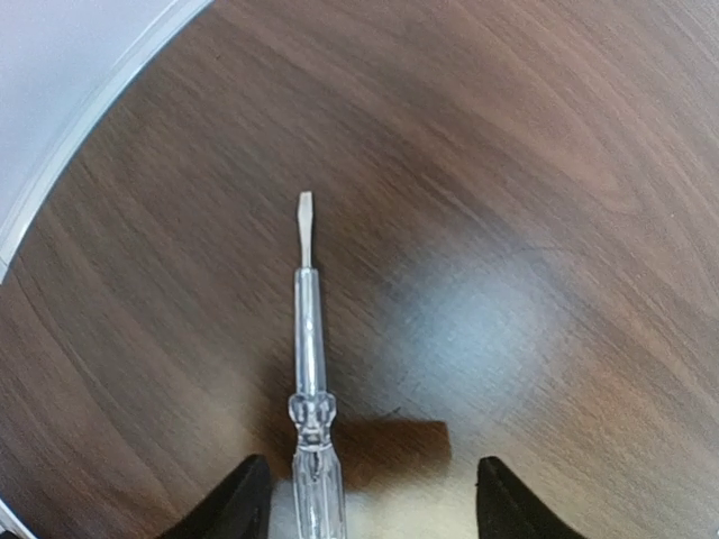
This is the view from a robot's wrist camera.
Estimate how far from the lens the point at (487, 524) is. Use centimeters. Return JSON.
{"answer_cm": 8.0}
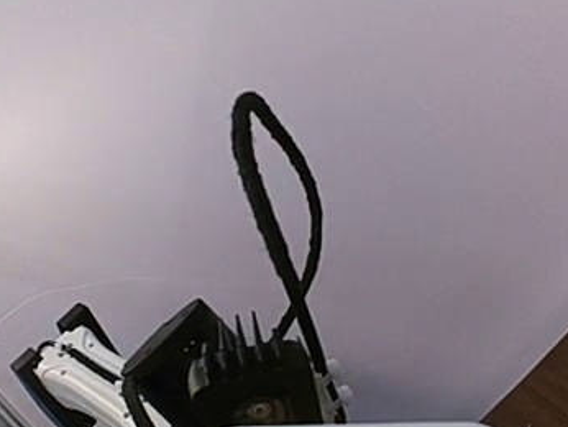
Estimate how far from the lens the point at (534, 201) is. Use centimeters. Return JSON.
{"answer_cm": 64.5}
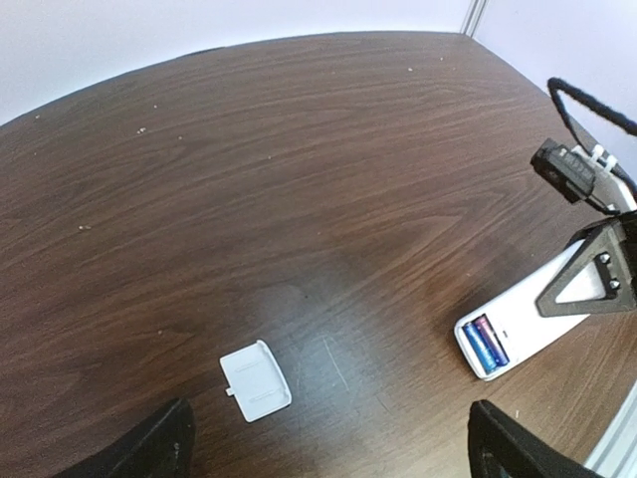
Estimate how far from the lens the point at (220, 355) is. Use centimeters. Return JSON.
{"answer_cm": 22.1}
